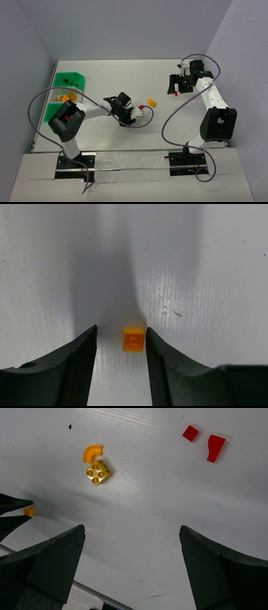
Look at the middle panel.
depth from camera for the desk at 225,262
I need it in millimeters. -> 144 millimeters.
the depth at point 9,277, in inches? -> 5.2 inches.
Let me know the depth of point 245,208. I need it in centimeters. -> 13.5 centimeters.
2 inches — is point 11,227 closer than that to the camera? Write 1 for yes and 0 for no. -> 0
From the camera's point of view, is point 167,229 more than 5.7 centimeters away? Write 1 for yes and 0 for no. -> 1
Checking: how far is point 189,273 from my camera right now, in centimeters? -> 14.4 centimeters.
